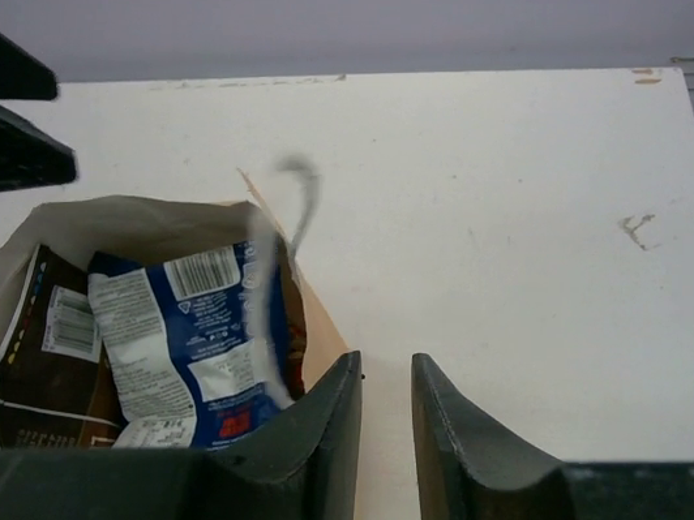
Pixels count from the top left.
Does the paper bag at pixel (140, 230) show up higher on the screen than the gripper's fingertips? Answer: Yes.
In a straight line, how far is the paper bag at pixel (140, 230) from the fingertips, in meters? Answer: approx 0.22 m
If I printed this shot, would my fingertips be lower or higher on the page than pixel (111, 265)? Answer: In the shot, the fingertips appear lower than pixel (111, 265).
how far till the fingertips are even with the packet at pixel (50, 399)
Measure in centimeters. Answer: Around 6 cm to go.
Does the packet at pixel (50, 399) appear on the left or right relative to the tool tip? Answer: For the packet at pixel (50, 399), it's left.
